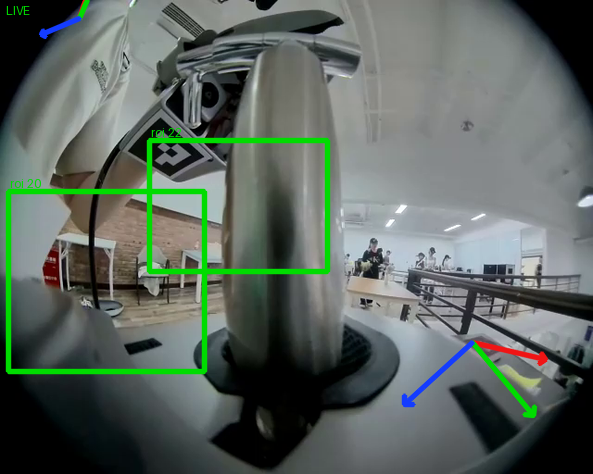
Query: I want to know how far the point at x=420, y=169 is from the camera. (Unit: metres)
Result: 2.01 m.
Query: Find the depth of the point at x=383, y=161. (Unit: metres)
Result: 2.31 m.
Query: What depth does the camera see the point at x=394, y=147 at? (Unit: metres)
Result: 2.20 m.
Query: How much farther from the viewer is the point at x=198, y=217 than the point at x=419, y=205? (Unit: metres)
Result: 0.52 m.
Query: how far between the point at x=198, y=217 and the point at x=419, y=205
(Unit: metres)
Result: 4.33 m.
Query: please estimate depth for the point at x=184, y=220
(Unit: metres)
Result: 2.34 m.
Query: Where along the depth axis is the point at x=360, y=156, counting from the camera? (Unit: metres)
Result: 2.50 m.
